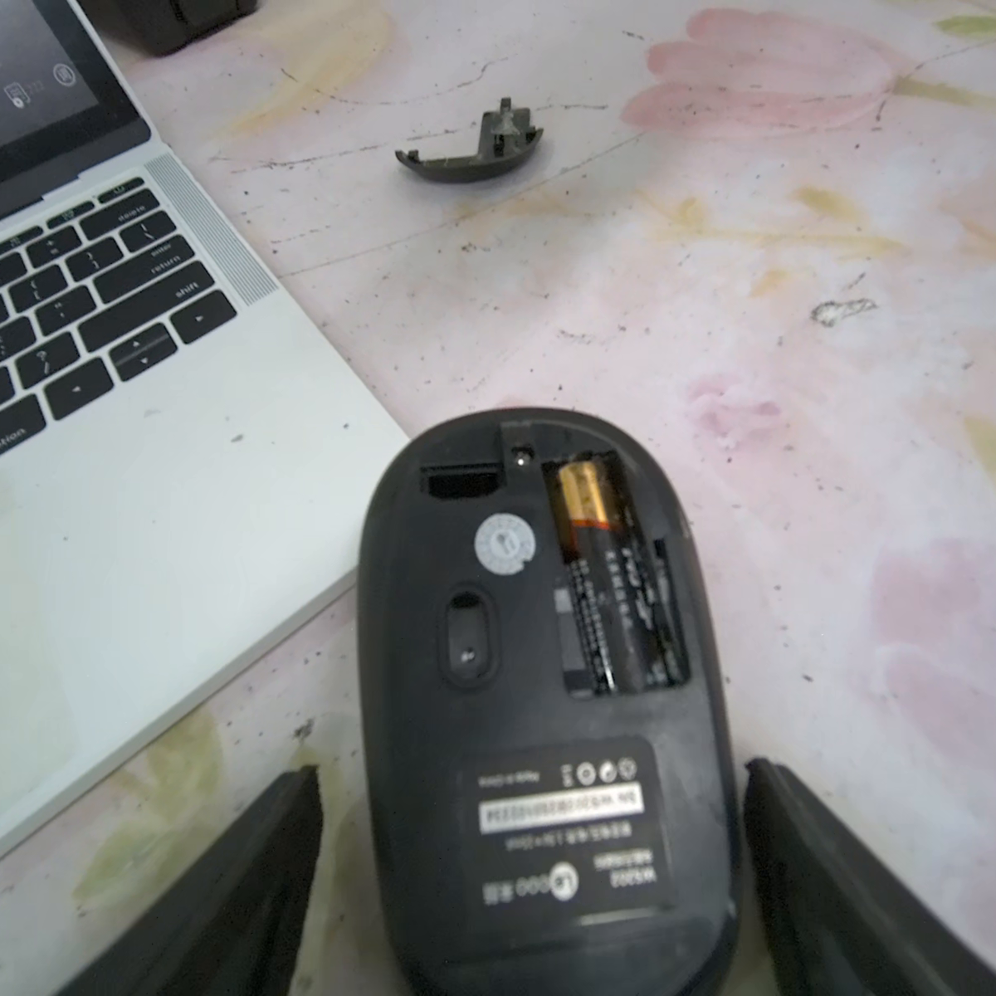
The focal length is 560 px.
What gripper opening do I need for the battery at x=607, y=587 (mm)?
Around 13 millimeters across.
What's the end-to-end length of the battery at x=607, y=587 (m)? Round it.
Roughly 0.04 meters.
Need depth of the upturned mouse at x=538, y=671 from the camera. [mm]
It's about 89 millimeters away.
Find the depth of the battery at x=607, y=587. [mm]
95 millimeters or so.
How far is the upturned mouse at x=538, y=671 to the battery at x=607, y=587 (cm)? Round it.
About 2 centimeters.
